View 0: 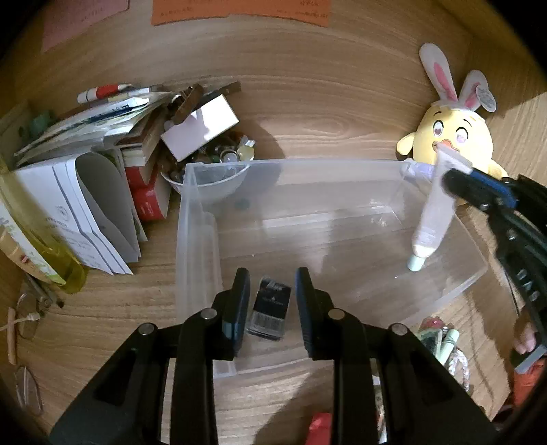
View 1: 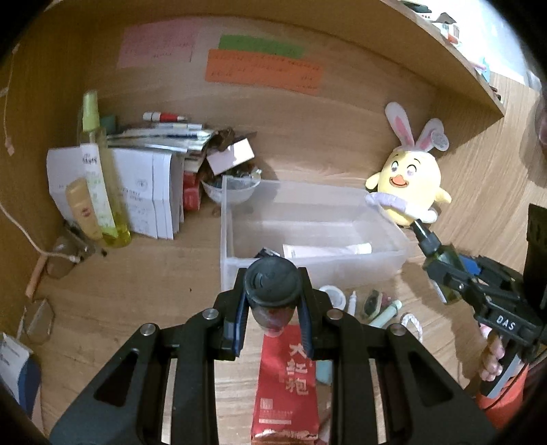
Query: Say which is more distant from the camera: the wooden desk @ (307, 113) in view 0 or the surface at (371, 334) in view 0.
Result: The wooden desk @ (307, 113) in view 0.
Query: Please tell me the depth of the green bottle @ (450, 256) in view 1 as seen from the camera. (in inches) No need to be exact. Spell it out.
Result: Six inches.
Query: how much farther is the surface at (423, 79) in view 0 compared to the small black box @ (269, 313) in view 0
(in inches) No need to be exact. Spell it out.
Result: Three inches.
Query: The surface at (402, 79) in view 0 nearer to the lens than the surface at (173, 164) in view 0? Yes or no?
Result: No.
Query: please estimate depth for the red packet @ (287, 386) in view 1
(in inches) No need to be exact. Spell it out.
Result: Six inches.
